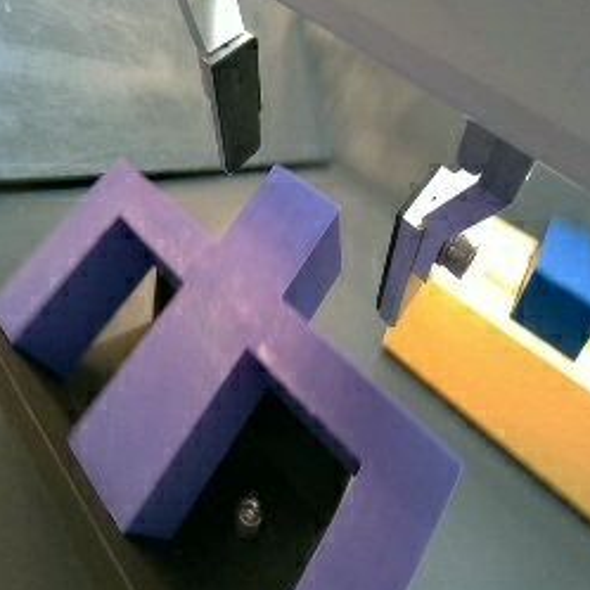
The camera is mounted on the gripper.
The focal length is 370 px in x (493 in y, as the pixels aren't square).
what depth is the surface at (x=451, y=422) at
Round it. about 23 centimetres
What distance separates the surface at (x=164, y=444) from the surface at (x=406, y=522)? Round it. about 7 centimetres
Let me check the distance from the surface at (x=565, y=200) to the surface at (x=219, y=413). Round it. about 48 centimetres
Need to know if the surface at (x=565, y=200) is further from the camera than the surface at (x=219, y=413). yes
